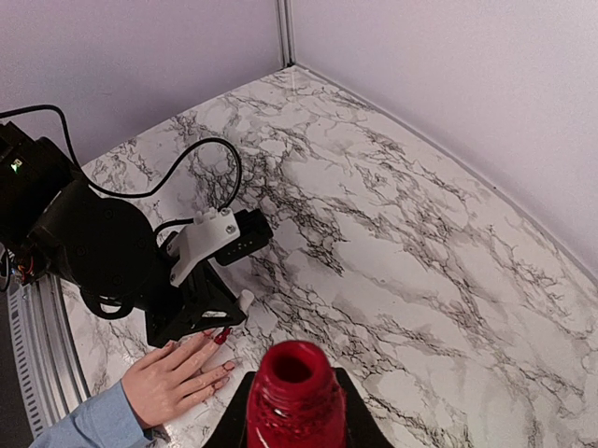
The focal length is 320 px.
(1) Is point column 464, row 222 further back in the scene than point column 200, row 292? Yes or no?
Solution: Yes.
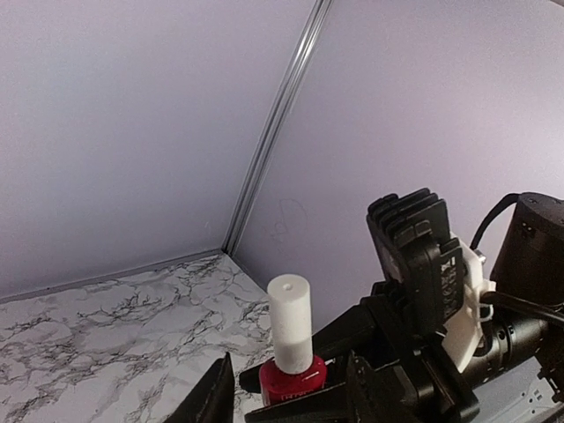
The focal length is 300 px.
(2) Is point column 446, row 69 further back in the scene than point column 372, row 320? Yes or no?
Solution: Yes.
